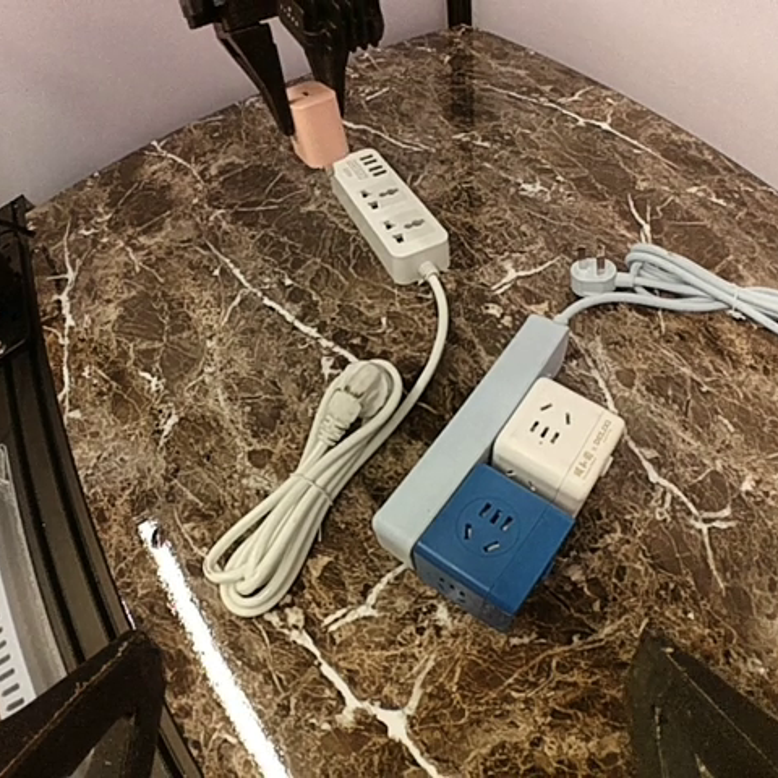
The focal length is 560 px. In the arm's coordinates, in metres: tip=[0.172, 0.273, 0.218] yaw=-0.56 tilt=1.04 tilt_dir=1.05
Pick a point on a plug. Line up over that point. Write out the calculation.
Plug: pixel (495, 538)
Going straight down, the gripper lands at: (426, 702)
Offset right in the picture: about 0.036 m
Offset up in the picture: about 0.074 m
Picture right, in the arm's axes = (cos(yaw), sin(yaw)) = (cos(-0.56), sin(-0.56)) = (0.847, -0.531)
Picture up, in the arm's axes = (-sin(yaw), cos(yaw)) = (0.531, 0.847)
Move = offset right * picture right + offset up * picture up = 0.036 * (0.847, -0.531) + 0.074 * (0.531, 0.847) = (0.070, 0.044) m
Goal = tip + move = (0.172, 0.273) + (0.070, 0.044) = (0.242, 0.317) m
Distance to move = sqrt(0.070^2 + 0.044^2) = 0.083 m
Lined up before moving (within 0.02 m)? 0.083 >= 0.02, so no
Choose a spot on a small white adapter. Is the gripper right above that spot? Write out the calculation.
Small white adapter: pixel (556, 444)
Going straight down, the gripper lands at: (426, 702)
Offset right in the picture: about 0.074 m
Offset up in the picture: about 0.125 m
Picture right, in the arm's axes = (cos(yaw), sin(yaw)) = (cos(-0.56), sin(-0.56)) = (0.847, -0.531)
Picture up, in the arm's axes = (-sin(yaw), cos(yaw)) = (0.531, 0.847)
Move = offset right * picture right + offset up * picture up = 0.074 * (0.847, -0.531) + 0.125 * (0.531, 0.847) = (0.129, 0.067) m
Goal = tip + move = (0.172, 0.273) + (0.129, 0.067) = (0.301, 0.340) m
Distance to move = sqrt(0.129^2 + 0.067^2) = 0.145 m
Lined up (within 0.02 m)? 0.145 >= 0.02, so no
